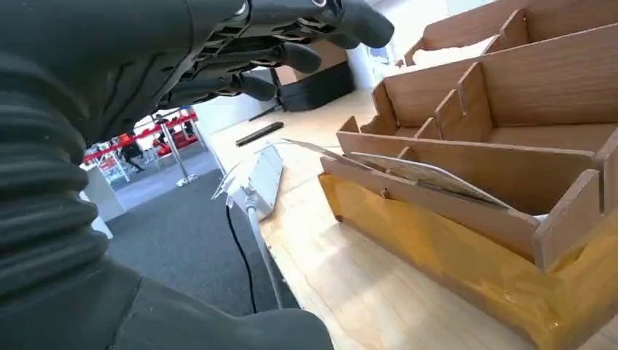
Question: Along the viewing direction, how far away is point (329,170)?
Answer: 25.7 cm

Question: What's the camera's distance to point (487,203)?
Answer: 12.3 cm

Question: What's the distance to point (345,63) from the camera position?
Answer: 107.2 cm

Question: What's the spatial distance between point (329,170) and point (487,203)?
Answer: 14.5 cm

